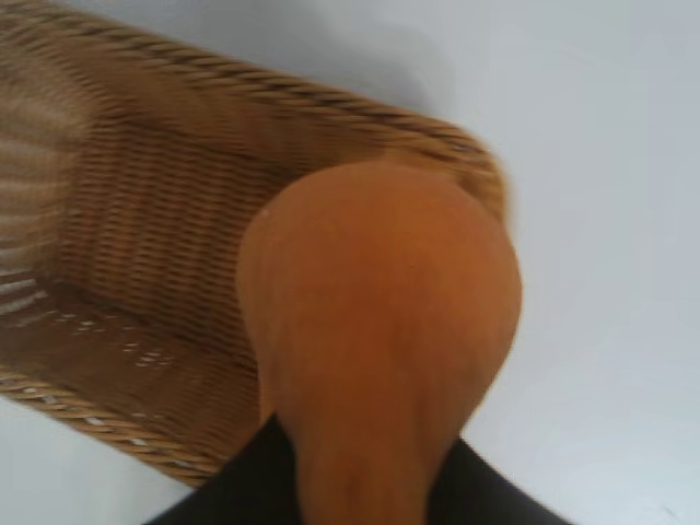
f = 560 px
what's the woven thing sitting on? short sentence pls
It's sitting on a plain white surface.
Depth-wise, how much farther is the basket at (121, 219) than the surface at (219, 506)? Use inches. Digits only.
9.3
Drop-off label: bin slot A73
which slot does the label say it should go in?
Slot A73
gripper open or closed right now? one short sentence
It looks closed around a smooth orange object.
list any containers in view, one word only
Basket
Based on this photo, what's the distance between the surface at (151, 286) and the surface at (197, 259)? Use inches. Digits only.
1.1
